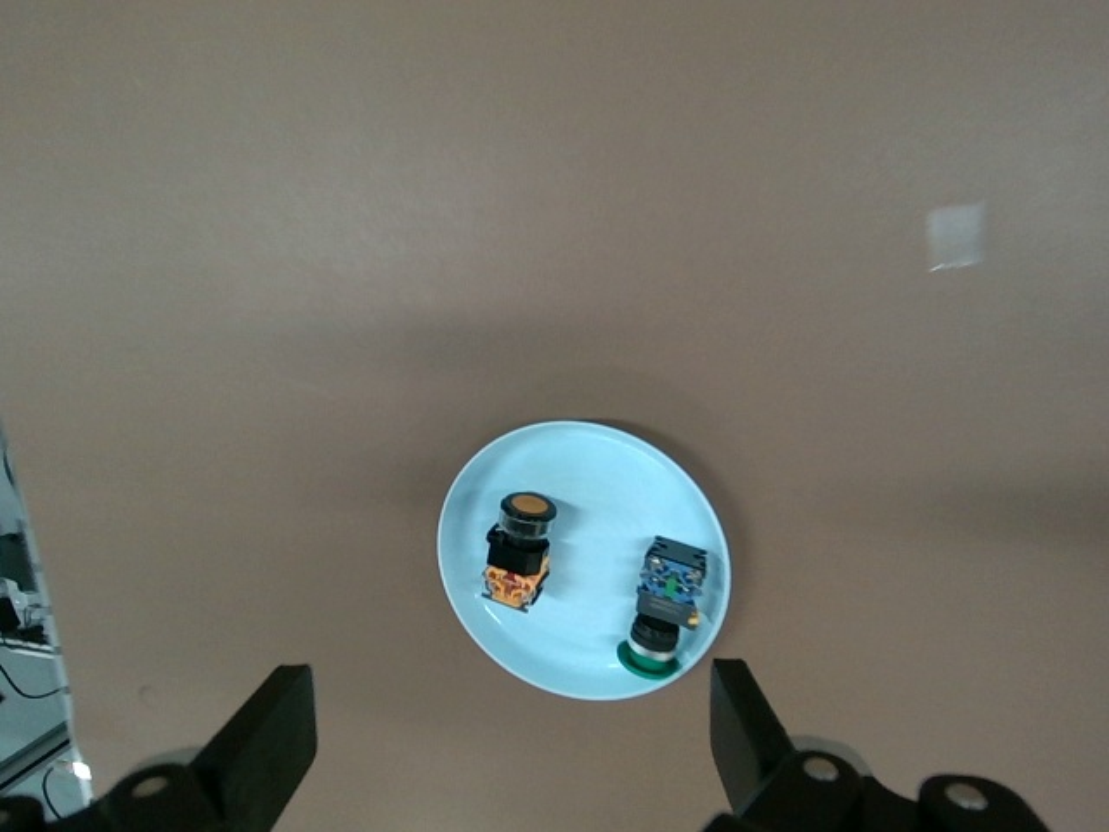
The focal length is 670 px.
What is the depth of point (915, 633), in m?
0.383
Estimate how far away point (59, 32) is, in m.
0.452
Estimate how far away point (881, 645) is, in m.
0.390
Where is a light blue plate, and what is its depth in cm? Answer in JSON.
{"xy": [617, 489], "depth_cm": 41.2}
